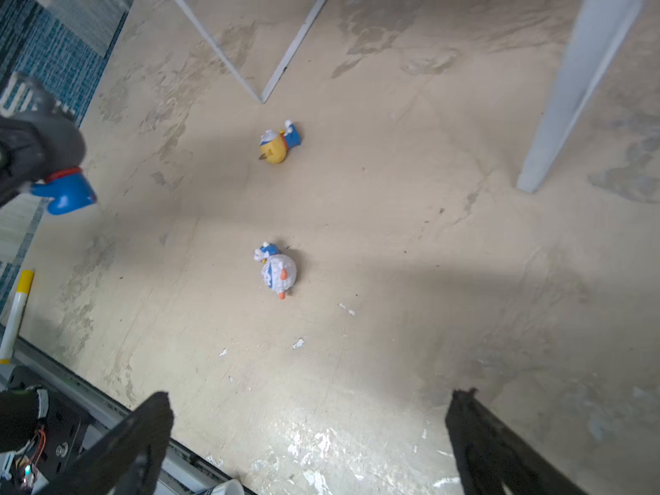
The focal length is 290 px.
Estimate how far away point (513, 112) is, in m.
0.21
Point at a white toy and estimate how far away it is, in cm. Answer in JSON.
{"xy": [279, 271], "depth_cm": 23.3}
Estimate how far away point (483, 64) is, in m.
0.23
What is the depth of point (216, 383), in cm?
26.3
